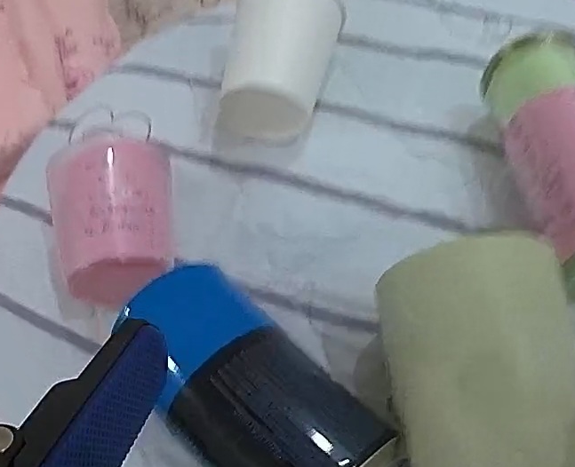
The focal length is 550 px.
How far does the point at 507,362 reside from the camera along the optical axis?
17.0cm

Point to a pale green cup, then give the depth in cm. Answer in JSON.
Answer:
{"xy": [483, 381], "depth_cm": 17.0}

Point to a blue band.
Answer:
[199,317]

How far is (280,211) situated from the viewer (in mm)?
294

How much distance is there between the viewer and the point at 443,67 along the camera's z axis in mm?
339

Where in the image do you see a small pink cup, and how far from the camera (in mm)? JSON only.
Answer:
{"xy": [114, 217], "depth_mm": 246}

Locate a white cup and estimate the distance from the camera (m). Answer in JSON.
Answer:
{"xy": [278, 57], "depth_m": 0.288}

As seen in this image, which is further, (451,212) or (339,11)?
(339,11)

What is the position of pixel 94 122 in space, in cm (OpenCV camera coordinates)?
(-13.3, -7.1, 35.2)

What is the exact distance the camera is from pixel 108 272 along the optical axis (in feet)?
0.797

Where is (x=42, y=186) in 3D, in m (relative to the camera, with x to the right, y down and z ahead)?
(-0.160, -0.026, 0.330)

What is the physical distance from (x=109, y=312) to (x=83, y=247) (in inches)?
1.92

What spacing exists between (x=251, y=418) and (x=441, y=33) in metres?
0.296

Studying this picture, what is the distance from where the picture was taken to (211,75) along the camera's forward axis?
1.183ft

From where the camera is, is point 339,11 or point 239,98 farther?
point 339,11

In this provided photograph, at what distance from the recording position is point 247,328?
0.201m

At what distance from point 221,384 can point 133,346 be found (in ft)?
0.288

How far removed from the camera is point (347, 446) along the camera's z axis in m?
0.172

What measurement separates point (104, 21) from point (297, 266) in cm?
80.3

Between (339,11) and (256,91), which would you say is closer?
(256,91)

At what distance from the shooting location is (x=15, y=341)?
0.272 meters
